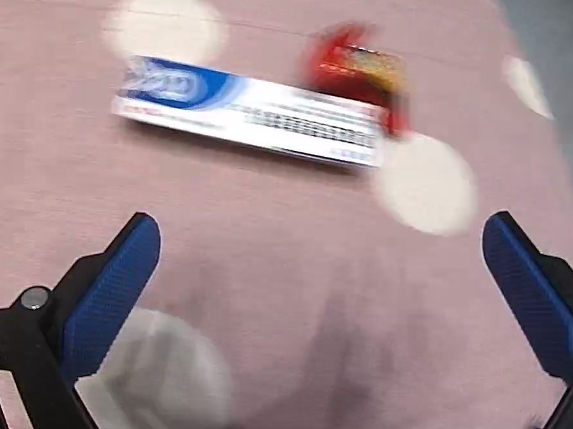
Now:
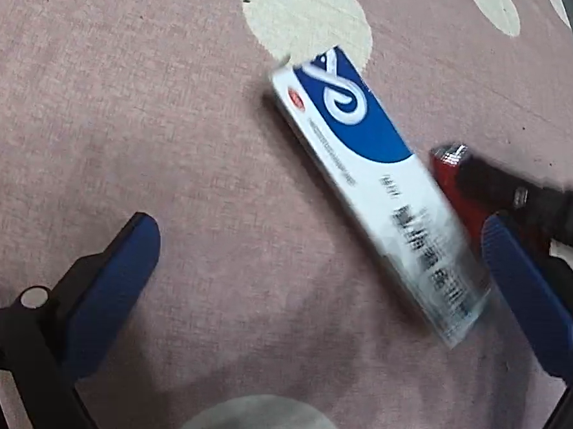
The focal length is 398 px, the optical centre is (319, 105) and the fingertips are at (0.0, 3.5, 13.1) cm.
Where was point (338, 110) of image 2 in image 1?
[176, 94]
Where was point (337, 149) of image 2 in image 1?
[190, 116]
